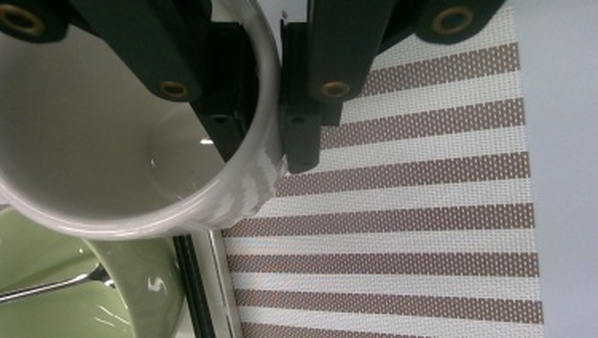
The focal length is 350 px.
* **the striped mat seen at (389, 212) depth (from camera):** 6.7 inches.
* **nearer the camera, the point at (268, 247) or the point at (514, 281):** The point at (514, 281).
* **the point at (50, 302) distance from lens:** 9.0 inches.
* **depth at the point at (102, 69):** 5.5 inches.
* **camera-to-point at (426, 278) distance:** 6.7 inches.
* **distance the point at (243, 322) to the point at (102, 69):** 6.5 inches.
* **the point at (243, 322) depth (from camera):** 8.6 inches.
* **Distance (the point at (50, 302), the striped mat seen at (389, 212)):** 8.8 inches.
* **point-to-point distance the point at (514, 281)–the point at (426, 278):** 1.5 inches.
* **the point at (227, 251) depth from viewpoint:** 8.4 inches.
